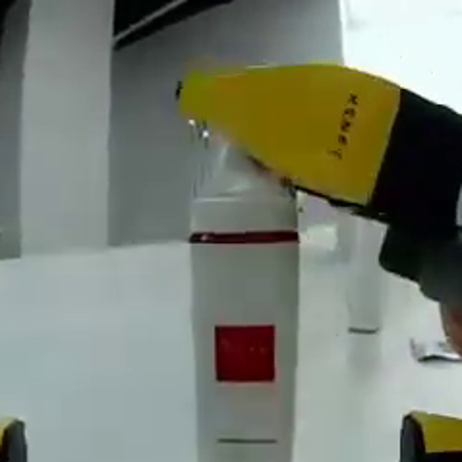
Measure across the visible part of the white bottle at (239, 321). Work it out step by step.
Actual span: about 2.8 cm
Edge pixels: (192, 321), (296, 321)
Span in the image = 296 - 192 = 104 px
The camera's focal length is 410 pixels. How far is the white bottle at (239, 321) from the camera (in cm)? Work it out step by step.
Depth = focal length * actual span / span in the image = 410 * 2.8 / 104 = 11.0 cm
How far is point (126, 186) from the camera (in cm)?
383.3
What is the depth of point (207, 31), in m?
3.029
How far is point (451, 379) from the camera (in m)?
0.267
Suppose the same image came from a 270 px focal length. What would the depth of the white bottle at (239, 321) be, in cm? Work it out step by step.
Depth = focal length * actual span / span in the image = 270 * 2.8 / 104 = 7.3 cm
